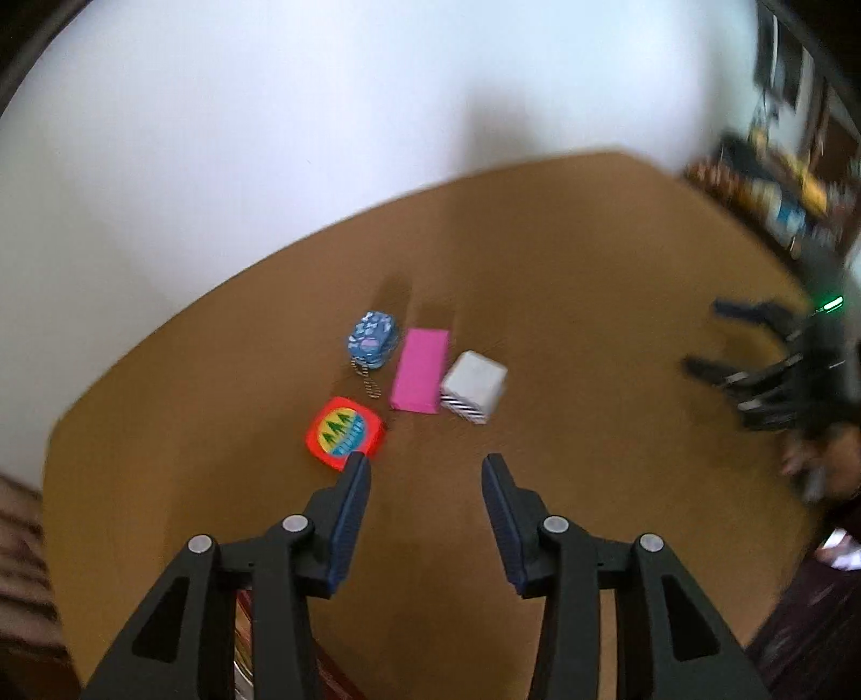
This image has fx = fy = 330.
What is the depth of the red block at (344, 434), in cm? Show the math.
Physical span: about 4.4 cm
Opposite edges: (323, 463), (366, 407)
Span in pixels = sqrt((366 - 323)^2 + (463 - 407)^2) = 71 px
Depth = focal length * physical span / span in pixels = 330 * 4.4 / 71 = 20.5 cm
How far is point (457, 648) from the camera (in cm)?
13.6
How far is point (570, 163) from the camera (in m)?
0.38
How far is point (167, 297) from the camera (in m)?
0.29
